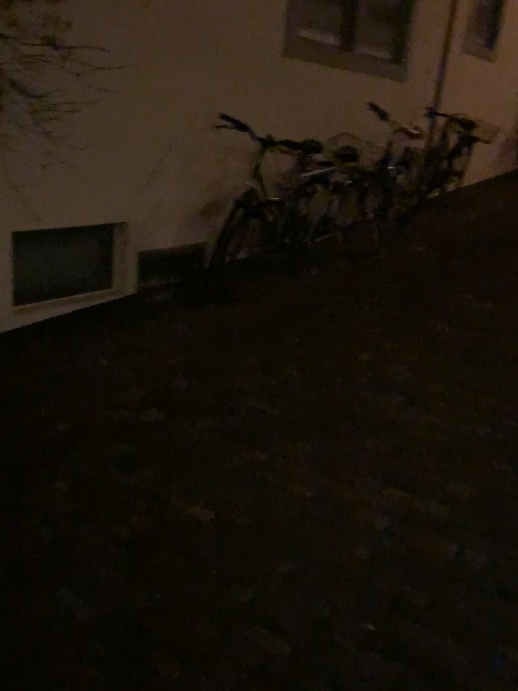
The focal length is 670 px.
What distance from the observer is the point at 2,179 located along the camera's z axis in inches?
123

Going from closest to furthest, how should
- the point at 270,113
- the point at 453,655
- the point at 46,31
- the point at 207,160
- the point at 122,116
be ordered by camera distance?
the point at 453,655, the point at 46,31, the point at 122,116, the point at 207,160, the point at 270,113

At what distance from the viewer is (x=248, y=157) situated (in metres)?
4.60

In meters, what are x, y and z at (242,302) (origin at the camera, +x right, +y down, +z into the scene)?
(-0.11, -0.28, 4.34)

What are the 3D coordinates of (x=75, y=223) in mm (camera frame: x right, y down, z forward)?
(-985, -652, 3575)

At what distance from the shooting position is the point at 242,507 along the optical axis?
7.61 ft

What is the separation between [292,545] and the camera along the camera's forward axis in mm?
2132

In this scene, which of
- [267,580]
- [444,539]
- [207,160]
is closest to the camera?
[267,580]

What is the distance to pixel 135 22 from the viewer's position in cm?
343

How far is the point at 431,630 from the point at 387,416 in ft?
4.08

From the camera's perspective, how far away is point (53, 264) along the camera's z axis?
363 centimetres

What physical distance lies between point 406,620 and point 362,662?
0.69 feet

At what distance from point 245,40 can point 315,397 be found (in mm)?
2530

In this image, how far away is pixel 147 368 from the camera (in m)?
3.34

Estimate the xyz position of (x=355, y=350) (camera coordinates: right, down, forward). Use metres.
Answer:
(0.53, 0.02, 3.67)

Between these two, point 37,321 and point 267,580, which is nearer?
point 267,580

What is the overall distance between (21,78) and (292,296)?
2234 mm

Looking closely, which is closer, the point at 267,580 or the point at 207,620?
the point at 207,620

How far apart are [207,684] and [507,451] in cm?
163

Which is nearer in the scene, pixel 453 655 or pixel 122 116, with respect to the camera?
pixel 453 655

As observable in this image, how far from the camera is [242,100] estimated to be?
4378 millimetres

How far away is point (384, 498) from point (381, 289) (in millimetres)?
2533

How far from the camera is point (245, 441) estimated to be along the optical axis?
2.74 metres
